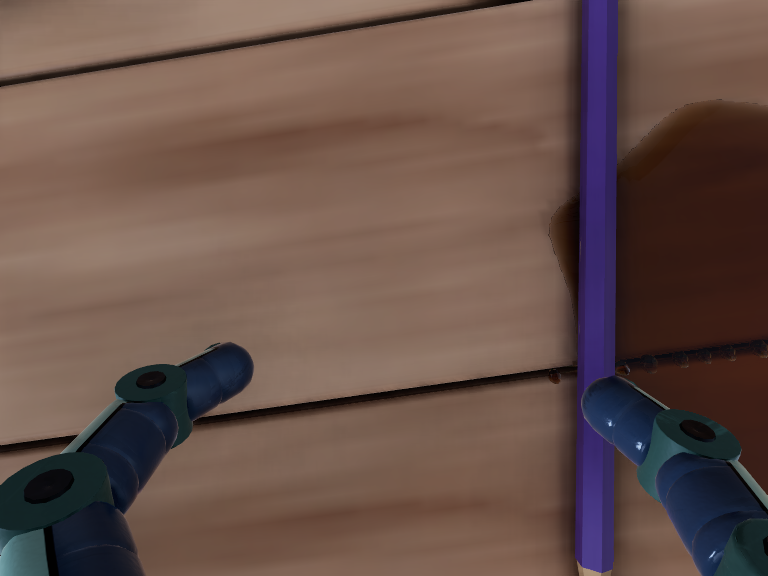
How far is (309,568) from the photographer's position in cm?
10.8

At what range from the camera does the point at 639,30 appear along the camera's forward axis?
0.374ft

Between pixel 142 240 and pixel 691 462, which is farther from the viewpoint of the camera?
pixel 142 240

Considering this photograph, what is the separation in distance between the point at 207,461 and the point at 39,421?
4.5 cm

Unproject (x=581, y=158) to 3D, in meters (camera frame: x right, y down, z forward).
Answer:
(0.049, -0.032, 0.110)

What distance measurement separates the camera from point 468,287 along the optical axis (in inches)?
4.39

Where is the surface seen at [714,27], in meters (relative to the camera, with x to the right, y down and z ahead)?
(0.084, -0.066, 0.113)

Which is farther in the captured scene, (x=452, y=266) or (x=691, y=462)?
(x=452, y=266)

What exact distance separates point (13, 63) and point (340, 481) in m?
0.140

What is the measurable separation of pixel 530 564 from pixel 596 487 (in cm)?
2.5

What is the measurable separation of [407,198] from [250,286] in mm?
46

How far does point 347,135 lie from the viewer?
0.115m

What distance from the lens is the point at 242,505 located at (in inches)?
4.33

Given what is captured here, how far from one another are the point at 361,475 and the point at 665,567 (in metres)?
0.075

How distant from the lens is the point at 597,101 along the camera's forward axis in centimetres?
10.7

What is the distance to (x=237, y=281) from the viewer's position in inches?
4.47

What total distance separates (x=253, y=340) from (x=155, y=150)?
5.6cm

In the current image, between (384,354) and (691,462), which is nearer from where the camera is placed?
(691,462)

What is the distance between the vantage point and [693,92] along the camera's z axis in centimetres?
11.2

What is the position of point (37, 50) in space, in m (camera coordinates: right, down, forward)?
(-0.093, -0.064, 0.120)

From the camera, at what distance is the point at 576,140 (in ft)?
0.370
